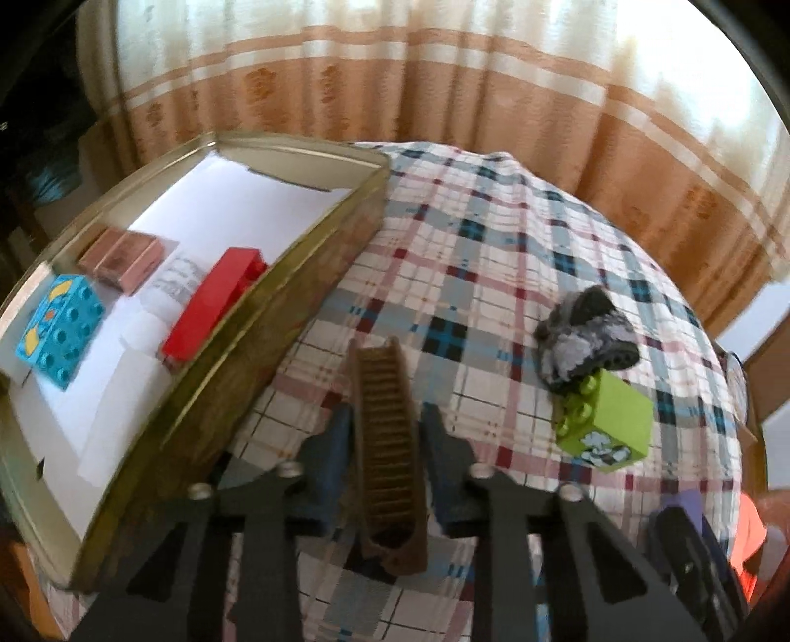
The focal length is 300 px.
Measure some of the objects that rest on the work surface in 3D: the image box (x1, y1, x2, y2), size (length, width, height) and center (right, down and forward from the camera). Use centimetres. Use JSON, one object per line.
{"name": "green toy block", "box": [555, 370, 653, 472], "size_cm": [4.7, 3.3, 3.1], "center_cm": [9.9, 4.8, 11.2]}

